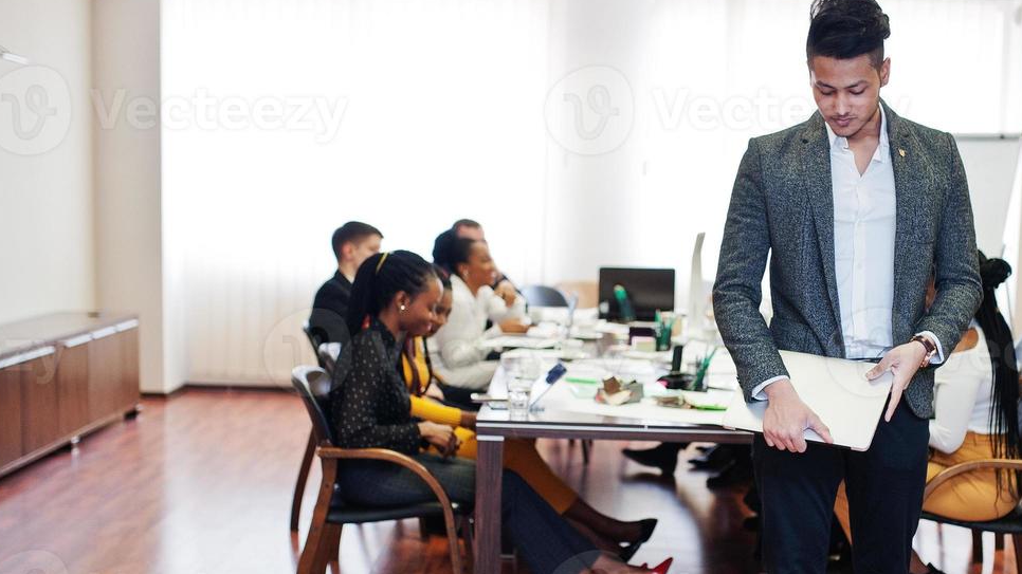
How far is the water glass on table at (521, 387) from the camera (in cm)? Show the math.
Edges: (523, 350), (523, 418)
Real span ≈ 20.2 cm
Span in pixels = 418 - 350 = 68 px
Focal length ≈ 1320 px
Depth = focal length * real span / span in pixels = 1320 * 20.2 / 68 = 392.1 cm
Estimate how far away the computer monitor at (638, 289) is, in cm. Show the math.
Edges: (597, 293), (675, 293)
Real span ≈ 39.6 cm
Span in pixels = 675 - 597 = 78 px
Depth = focal length * real span / span in pixels = 1320 * 39.6 / 78 = 670.2 cm
